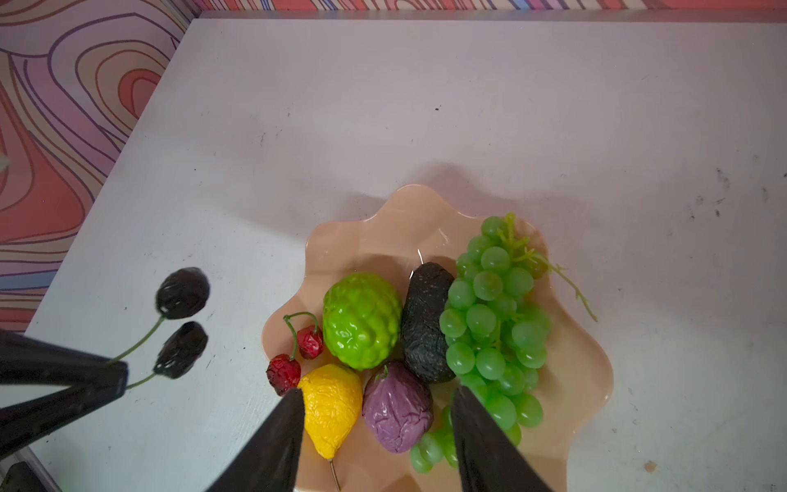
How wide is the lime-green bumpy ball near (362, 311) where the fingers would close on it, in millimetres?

Around 61 millimetres

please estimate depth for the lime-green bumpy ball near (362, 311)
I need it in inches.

Around 8.3 inches

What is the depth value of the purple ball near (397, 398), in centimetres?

Around 20.4 centimetres

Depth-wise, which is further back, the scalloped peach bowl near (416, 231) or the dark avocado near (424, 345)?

The scalloped peach bowl

